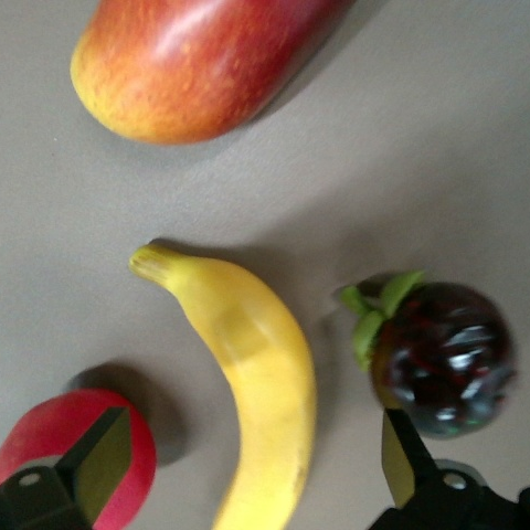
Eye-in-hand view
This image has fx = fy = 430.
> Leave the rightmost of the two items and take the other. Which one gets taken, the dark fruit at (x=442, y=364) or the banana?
The banana.
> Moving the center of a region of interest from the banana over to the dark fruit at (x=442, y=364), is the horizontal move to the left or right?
Right.
